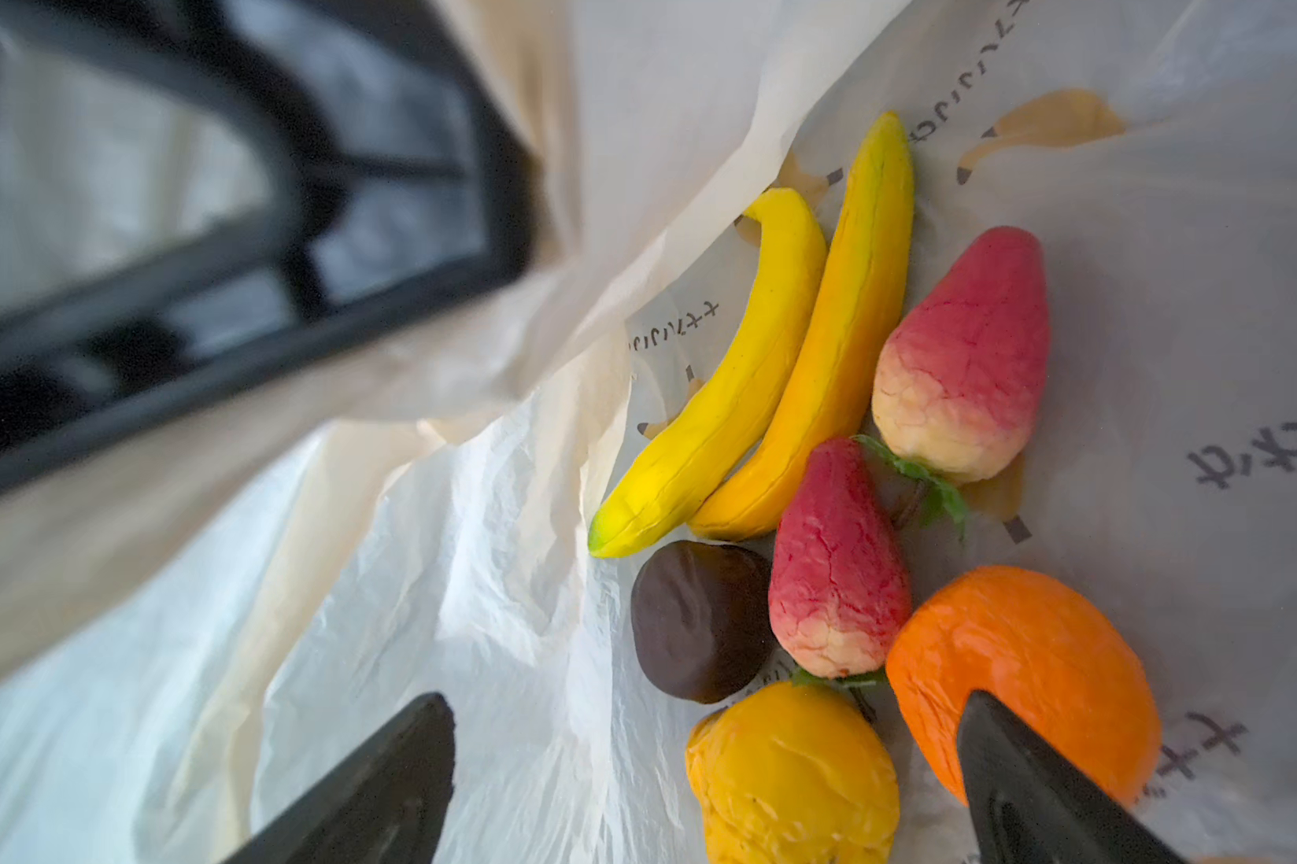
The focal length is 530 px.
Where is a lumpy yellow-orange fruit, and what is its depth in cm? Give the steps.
Location: (792, 795)
Opposite edges: (703, 826), (897, 779)
Size in pixels = sqrt((897 - 703)**2 + (826 - 779)**2) = 200 px
True size ~ 5.9 cm
Depth = focal length * true size / size in pixels = 530 * 5.9 / 200 = 15.6 cm
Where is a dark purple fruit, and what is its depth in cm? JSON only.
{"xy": [698, 622], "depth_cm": 19.6}
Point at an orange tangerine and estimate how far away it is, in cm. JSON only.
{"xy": [1025, 672], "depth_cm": 12.2}
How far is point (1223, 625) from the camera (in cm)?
13.0
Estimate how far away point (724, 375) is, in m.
0.221
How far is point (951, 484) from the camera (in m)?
0.156
